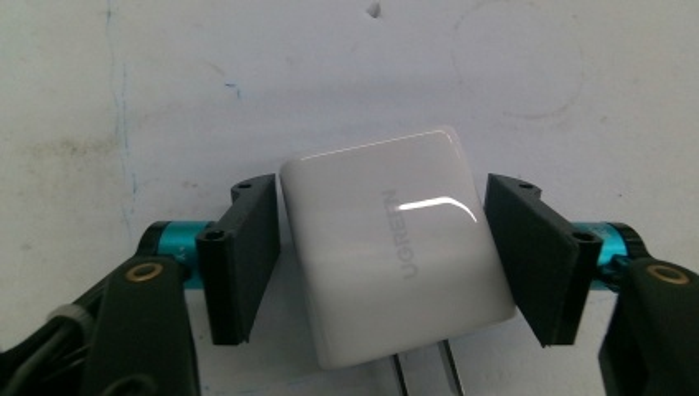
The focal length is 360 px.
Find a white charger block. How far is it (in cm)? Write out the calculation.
Pixel: (406, 282)
Opposite edges: (374, 145), (419, 346)
Size in pixels = sqrt((419 - 374)^2 + (346 - 145)^2) = 206 px
Real size: about 4.7 cm
Depth = focal length * real size / size in pixels = 360 * 4.7 / 206 = 8.2 cm
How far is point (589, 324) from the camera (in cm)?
10.3
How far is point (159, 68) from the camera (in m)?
0.12
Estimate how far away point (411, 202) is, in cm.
8.3
